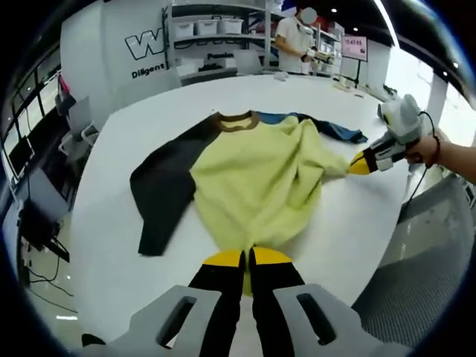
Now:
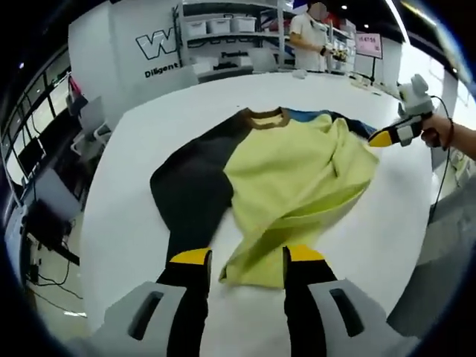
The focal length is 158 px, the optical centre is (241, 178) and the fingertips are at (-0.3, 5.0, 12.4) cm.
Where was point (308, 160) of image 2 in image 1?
[268, 160]
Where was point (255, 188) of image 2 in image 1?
[216, 186]
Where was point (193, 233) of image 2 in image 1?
[162, 226]
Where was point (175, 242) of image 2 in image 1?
[147, 237]
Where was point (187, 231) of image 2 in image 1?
[158, 225]
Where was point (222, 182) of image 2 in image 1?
[188, 181]
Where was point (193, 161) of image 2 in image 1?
[165, 163]
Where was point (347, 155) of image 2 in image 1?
[310, 155]
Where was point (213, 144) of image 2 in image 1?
[184, 147]
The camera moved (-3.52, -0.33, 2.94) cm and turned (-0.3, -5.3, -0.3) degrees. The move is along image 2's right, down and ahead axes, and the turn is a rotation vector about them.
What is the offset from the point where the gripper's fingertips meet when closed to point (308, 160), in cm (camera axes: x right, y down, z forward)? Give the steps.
Same point in image 1: (268, 160)
Lens distortion: too large to triangulate
Depth by eye ≈ 24.6 cm
Right of the camera ≈ 11.1 cm
Down from the camera ≈ -3.0 cm
Offset = (right, down, depth) − fingertips = (11.1, -3.0, 24.6) − (-0.3, 5.0, 12.4) = (11.4, -8.0, 12.2) cm
Between the fingers? no
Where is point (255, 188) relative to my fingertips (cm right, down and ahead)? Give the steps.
Same point in image 1: (216, 186)
Lens distortion: small
Without the rotation = (216, 186) rotated by (0.3, 5.3, 0.3) degrees = (231, 185)
Parallax in x = 231 − 255 = -24 px
Pixels from centre = 231 − 241 = -10 px
Depth = (focal length × move right − pixels from centre × move ahead) ÷ parallax = (158 × (-3.52) − (-10) × 2.94) ÷ (-24) = (-556.16 − (-29.4)) ÷ (-24) = -526.76 ÷ (-24) = 21.9 cm
Right of the camera = (x − centre x) × depth ÷ focal length = (255 − 241) × 21.9 ÷ 158 = 1.9 cm
Down from the camera = (y − centre y) × depth ÷ focal length = (188 − 178) × 21.9 ÷ 158 = 1.4 cm
Offset = (right, down, depth) − fingertips = (1.9, 1.4, 21.9) − (-0.3, 5.0, 12.4) = (2.2, -3.6, 9.5) cm
Between the fingers? no
